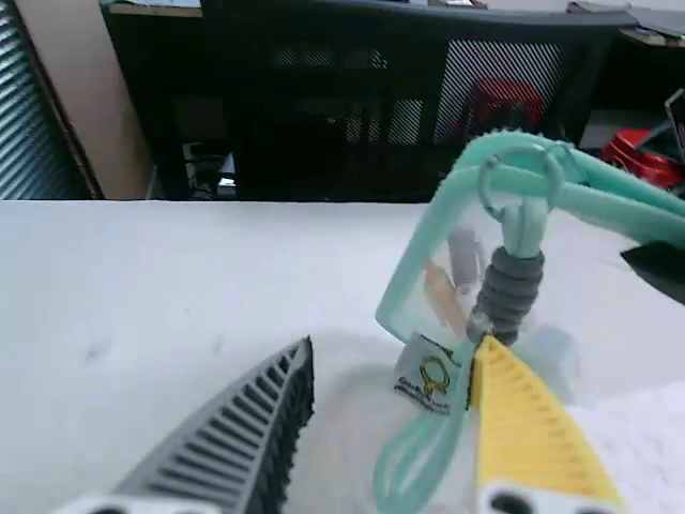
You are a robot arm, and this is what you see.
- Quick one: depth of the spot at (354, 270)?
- 43.2 centimeters
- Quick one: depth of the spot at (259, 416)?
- 9.7 centimeters
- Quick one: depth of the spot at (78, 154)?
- 103.3 centimeters
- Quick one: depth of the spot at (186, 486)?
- 8.1 centimeters
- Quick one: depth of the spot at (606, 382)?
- 35.2 centimeters
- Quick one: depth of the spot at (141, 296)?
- 39.6 centimeters
